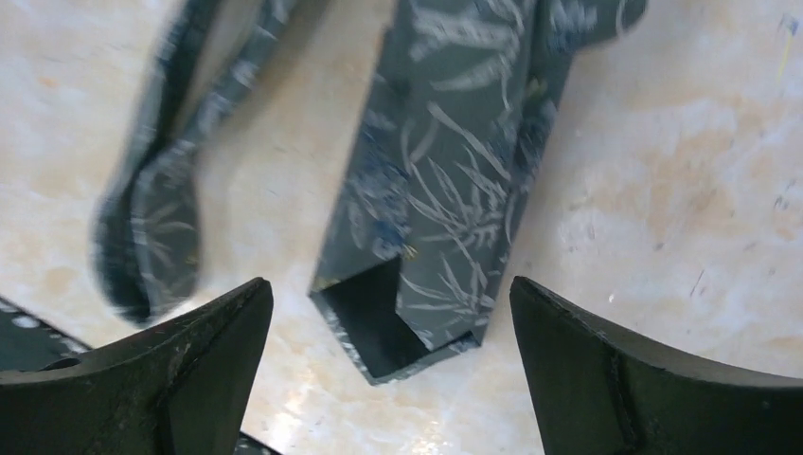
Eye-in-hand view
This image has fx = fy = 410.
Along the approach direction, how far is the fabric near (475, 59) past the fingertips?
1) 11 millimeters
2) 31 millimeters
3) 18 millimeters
2
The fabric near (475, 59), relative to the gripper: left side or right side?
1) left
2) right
2
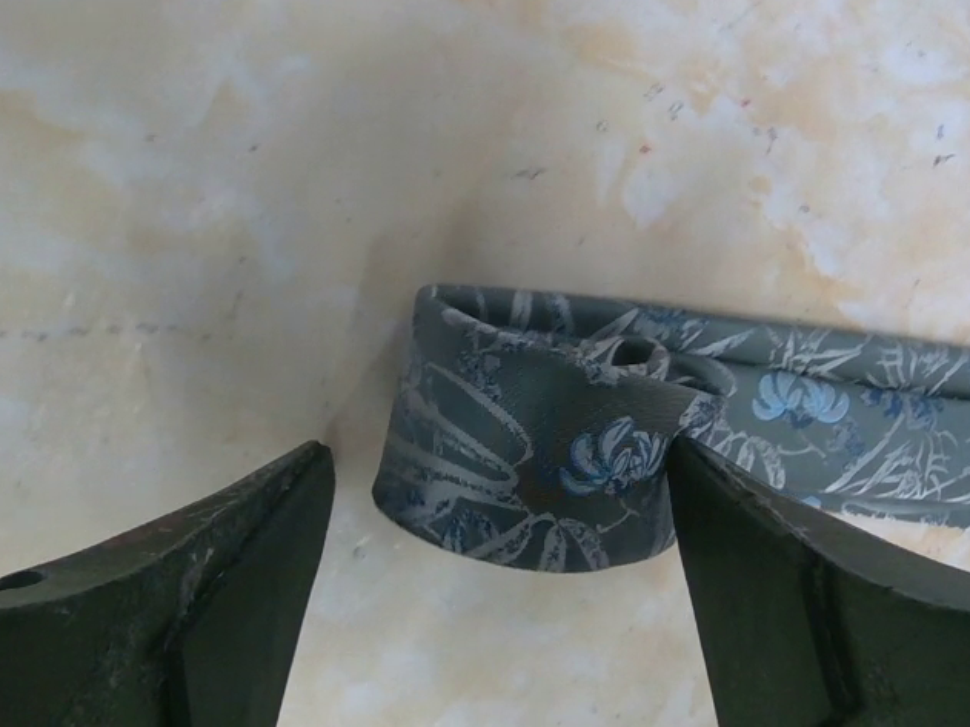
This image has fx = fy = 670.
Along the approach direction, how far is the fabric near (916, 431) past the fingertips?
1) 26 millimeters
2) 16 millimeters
1
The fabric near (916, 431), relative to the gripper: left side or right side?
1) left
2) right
2
